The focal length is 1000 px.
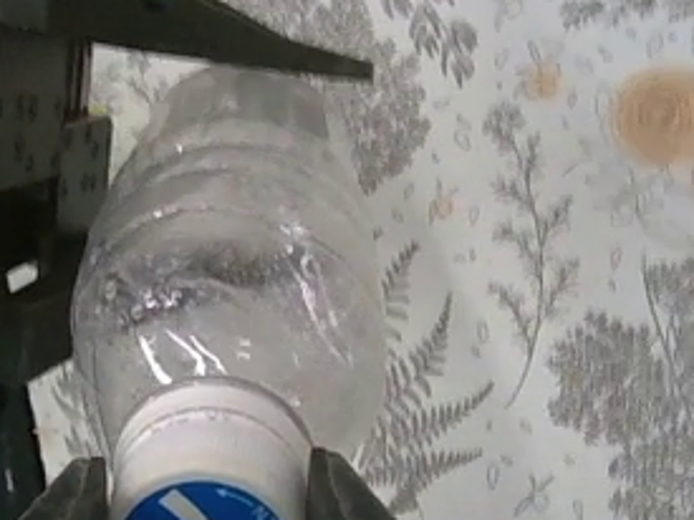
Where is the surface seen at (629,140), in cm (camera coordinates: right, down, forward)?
(11.2, -4.7, 42.0)

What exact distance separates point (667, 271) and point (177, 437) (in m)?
0.298

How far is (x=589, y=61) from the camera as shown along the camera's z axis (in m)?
0.437

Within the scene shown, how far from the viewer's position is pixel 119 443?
0.148 meters

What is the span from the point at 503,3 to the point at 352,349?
0.314m

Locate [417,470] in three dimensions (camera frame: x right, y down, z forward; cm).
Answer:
(2.9, 8.8, 41.5)

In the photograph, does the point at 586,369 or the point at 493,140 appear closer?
the point at 586,369

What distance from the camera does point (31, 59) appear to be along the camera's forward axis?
229mm

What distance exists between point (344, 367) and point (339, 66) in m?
0.136

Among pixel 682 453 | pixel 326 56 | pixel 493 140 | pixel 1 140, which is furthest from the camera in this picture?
pixel 493 140

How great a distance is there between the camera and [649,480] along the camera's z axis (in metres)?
0.378

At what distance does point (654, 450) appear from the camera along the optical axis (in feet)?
1.248

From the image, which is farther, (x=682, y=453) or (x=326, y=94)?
(x=326, y=94)

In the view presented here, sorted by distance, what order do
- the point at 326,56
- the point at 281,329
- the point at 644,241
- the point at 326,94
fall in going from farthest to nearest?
1. the point at 326,94
2. the point at 644,241
3. the point at 326,56
4. the point at 281,329

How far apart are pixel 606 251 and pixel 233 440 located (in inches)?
11.69

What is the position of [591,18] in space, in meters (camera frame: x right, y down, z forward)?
(0.101, -0.100, 0.442)

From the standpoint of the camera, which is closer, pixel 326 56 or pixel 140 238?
pixel 140 238

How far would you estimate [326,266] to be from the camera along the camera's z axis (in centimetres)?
18.9

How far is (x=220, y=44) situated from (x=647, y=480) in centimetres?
23.0

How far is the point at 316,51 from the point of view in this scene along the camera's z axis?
288mm

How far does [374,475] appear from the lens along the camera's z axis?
0.422 meters

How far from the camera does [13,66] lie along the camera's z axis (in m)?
0.223

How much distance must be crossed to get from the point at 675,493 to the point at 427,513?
9.5 cm
